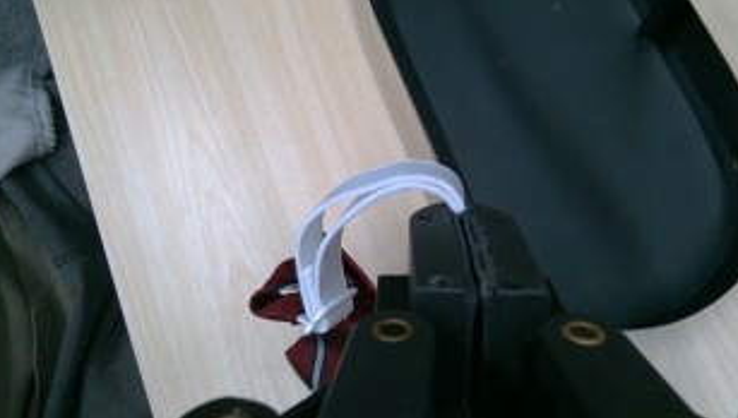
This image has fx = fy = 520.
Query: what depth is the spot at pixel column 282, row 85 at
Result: 0.318 meters.
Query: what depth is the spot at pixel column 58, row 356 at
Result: 0.393 meters.
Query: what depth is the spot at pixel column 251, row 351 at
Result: 0.288 meters.
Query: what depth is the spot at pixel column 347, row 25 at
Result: 0.320 meters.
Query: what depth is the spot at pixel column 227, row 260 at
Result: 0.301 meters.
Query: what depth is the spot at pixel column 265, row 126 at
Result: 0.314 meters.
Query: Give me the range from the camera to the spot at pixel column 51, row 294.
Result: 0.413 meters.
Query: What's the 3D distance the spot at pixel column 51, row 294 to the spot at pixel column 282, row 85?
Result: 0.254 meters.
